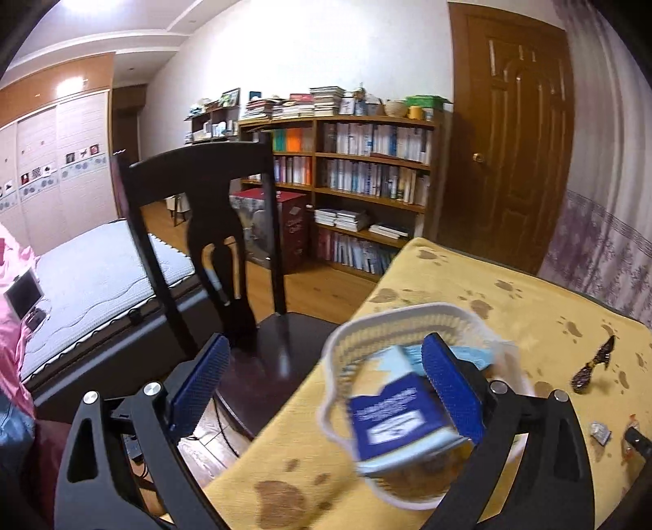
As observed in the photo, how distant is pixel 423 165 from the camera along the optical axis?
1275 mm

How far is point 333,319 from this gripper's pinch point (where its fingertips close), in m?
1.33

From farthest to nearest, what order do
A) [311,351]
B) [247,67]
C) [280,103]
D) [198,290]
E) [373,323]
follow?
[247,67], [280,103], [198,290], [311,351], [373,323]

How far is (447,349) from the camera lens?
0.09 m

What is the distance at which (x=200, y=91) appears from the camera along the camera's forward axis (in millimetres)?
2299

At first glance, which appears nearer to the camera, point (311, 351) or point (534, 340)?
point (534, 340)

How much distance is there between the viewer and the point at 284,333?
2.335 feet

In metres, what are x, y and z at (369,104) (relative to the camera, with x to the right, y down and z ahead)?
(0.287, -1.026, 1.332)

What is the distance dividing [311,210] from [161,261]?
110.4cm

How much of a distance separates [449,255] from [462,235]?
126.8cm

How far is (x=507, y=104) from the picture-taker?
0.97 m

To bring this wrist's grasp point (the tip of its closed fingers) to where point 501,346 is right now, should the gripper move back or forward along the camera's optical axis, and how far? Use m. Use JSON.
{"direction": "forward", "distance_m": 0.043}

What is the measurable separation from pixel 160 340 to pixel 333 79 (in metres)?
1.97

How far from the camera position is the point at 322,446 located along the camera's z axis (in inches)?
6.56

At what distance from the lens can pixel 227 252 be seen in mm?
579

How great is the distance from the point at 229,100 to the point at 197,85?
893mm

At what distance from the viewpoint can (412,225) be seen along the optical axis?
1572mm

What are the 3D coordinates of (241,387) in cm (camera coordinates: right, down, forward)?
(-19.8, 29.1, 53.2)

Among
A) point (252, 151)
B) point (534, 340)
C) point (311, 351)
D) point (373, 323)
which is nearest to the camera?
point (373, 323)

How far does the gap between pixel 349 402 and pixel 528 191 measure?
169.0cm

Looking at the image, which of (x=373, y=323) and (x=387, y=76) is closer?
(x=373, y=323)

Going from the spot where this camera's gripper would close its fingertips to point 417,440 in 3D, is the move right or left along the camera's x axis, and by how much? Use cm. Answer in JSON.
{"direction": "right", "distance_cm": 5.0}

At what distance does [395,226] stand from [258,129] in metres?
1.42

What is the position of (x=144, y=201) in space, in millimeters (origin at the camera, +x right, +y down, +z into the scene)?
(-338, -124, 373)

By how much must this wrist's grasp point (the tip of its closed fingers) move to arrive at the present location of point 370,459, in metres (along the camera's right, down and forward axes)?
(0.026, 0.071, -0.024)

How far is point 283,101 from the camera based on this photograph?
5.148 feet

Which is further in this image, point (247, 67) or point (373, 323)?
point (247, 67)
